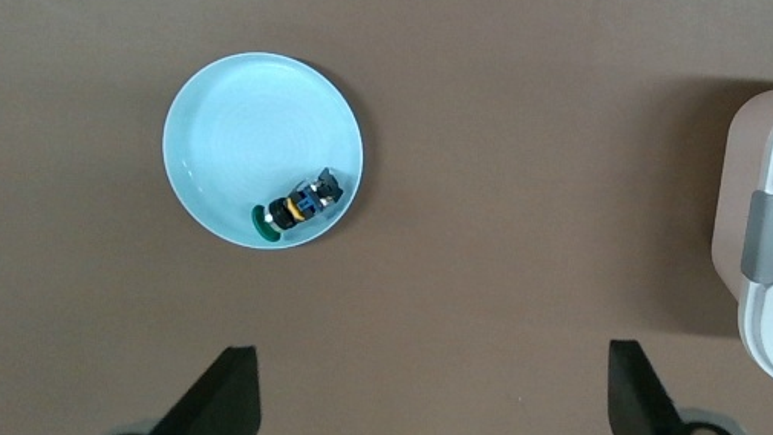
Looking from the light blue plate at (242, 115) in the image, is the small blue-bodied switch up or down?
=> down
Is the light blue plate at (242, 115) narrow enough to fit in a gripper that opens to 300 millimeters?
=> Yes
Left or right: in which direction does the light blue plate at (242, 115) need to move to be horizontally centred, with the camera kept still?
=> right
